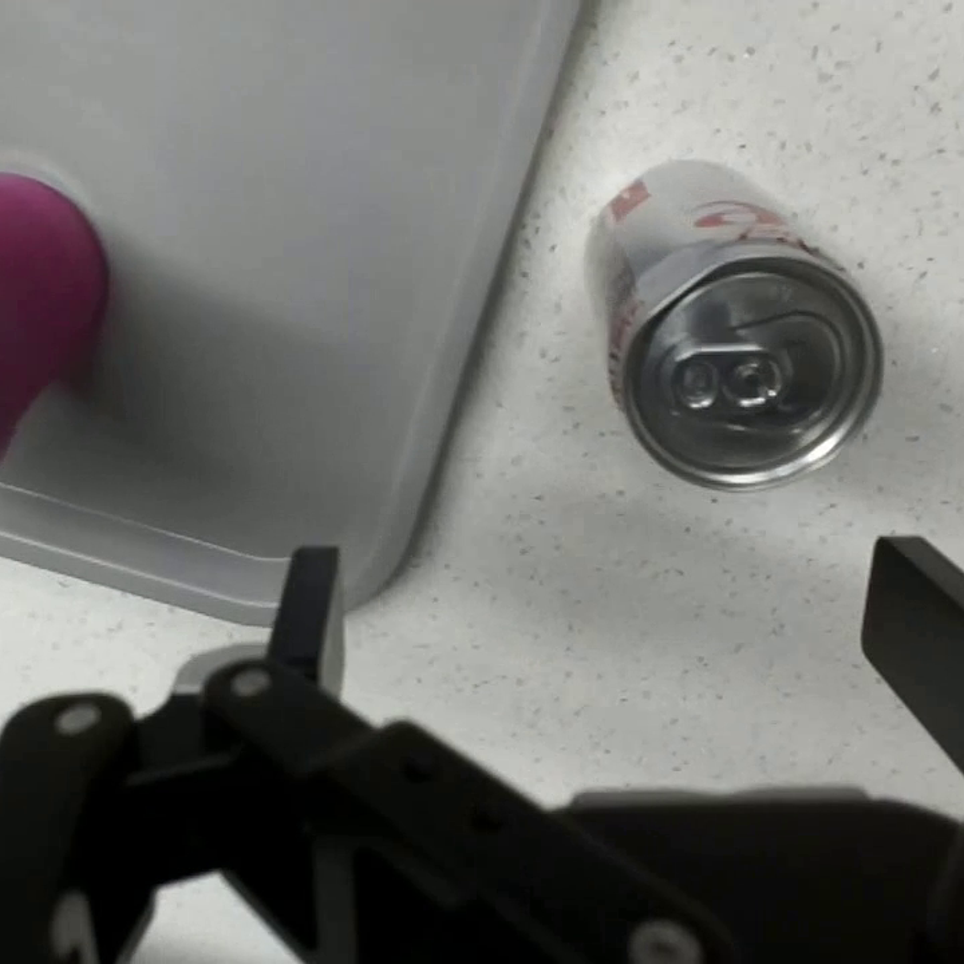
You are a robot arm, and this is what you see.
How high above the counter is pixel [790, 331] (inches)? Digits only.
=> 4.3
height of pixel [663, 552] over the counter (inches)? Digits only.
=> 0.0
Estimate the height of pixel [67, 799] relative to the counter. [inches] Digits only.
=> 9.4
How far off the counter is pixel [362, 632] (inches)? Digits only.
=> 0.0
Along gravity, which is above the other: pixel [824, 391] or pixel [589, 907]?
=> pixel [589, 907]
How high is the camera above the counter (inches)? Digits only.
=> 11.9
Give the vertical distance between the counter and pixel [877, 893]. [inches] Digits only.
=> 9.5
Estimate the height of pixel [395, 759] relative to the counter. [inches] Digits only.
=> 9.2
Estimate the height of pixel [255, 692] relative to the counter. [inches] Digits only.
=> 8.6
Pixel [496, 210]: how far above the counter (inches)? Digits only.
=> 0.7
